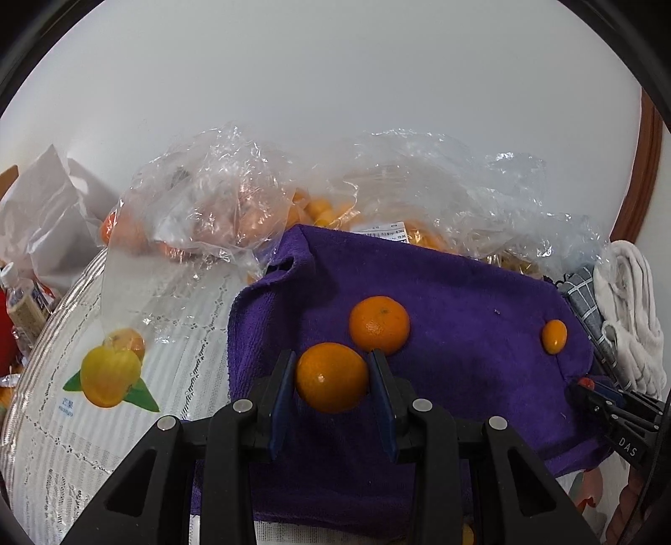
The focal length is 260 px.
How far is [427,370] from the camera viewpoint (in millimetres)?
167

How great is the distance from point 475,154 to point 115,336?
0.399 meters

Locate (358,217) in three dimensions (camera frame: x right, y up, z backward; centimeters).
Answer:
(2.6, 7.1, -24.1)

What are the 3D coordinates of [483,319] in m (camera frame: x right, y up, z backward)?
(0.148, -0.027, -0.219)

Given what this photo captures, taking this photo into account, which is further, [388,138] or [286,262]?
[388,138]

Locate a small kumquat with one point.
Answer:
[554,336]

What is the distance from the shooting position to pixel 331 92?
0.239m

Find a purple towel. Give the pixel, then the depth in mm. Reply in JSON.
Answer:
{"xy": [440, 294], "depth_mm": 235}

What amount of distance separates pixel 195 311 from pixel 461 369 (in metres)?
0.207

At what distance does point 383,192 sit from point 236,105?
215 millimetres

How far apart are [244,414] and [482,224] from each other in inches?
11.57

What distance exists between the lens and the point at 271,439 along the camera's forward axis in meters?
0.068

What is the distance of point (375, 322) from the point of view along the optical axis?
0.159 metres

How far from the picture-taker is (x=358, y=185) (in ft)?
0.773

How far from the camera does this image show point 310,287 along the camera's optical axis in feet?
0.647

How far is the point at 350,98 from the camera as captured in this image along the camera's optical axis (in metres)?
0.243

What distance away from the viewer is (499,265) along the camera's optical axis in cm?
26.2

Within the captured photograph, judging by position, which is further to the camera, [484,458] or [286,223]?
[286,223]

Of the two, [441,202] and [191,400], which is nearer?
[191,400]

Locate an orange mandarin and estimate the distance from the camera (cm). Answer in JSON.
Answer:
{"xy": [331, 376], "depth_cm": 10.1}
